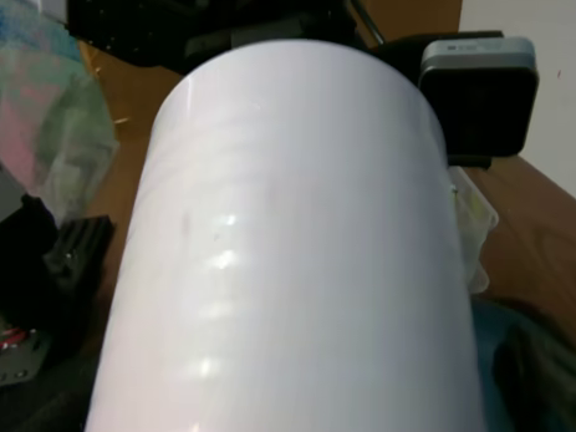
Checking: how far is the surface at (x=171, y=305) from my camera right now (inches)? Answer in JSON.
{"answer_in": 2.4}
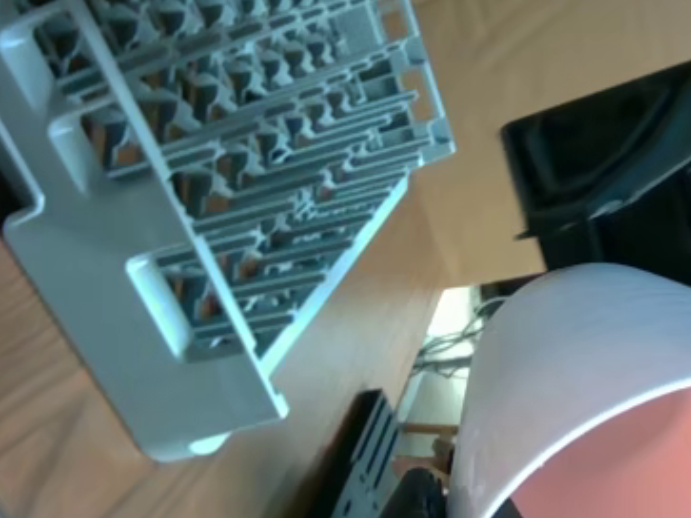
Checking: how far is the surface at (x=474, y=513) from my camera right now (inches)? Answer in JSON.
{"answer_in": 2.7}
